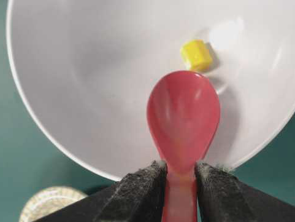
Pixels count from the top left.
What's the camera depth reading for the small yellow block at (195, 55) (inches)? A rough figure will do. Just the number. 9
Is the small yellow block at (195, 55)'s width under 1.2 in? yes
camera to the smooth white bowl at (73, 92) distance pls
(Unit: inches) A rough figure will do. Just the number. 9
